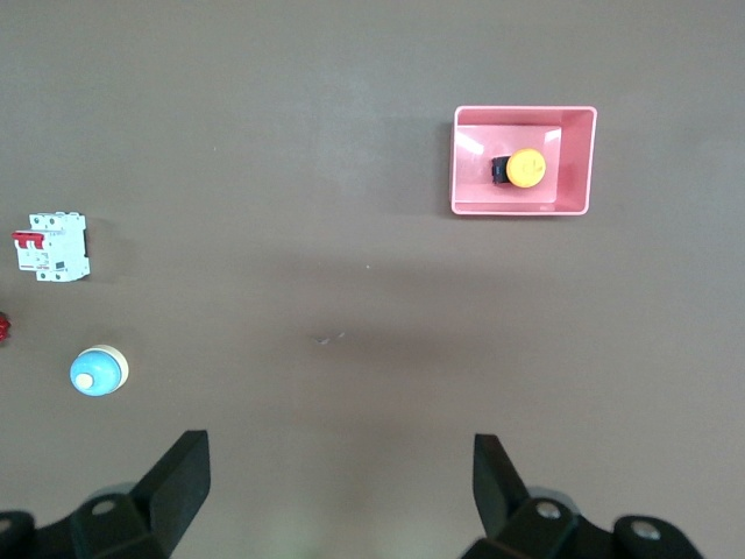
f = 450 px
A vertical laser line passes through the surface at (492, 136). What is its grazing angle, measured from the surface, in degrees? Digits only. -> 89
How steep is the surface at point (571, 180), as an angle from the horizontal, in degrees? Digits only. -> 83
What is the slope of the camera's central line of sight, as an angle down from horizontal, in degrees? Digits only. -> 79
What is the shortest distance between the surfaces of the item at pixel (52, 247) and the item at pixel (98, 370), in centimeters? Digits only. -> 9.0
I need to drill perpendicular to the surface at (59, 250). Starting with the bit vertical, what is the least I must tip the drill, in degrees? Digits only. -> 89
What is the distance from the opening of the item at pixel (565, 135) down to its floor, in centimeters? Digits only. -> 6.5
